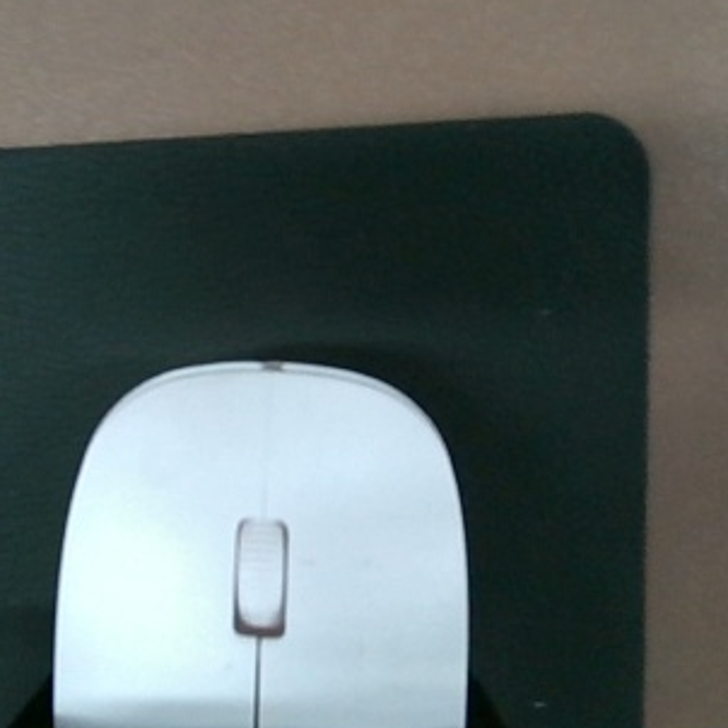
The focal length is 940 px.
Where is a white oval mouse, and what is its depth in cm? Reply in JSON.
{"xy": [259, 642], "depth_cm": 12.1}
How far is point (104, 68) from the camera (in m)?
0.15
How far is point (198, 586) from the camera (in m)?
0.12
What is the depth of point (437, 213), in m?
0.16
